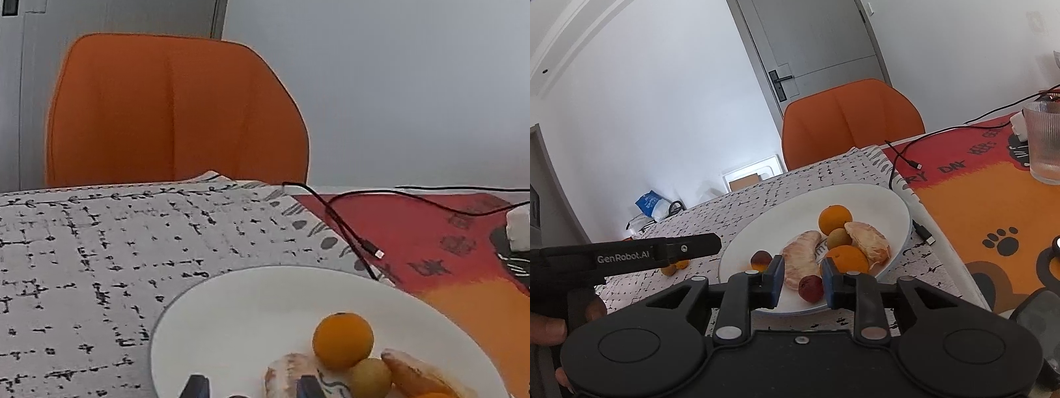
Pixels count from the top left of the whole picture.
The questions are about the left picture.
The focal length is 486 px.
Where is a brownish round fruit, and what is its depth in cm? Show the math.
Position in the image: (368, 378)
Opposite edges: (348, 389), (390, 374)
Apparent size = √((390 − 348)² + (389 − 374)²) = 45 px
Real size ≈ 2.6 cm
Depth = focal length × real size ÷ apparent size = 486 × 2.6 ÷ 45 = 28.1 cm
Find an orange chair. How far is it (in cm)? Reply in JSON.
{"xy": [176, 110], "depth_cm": 79.1}
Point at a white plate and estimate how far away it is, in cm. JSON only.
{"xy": [207, 319], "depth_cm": 28.8}
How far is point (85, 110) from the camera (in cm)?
64.3
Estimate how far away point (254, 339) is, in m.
0.301
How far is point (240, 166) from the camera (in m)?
0.842
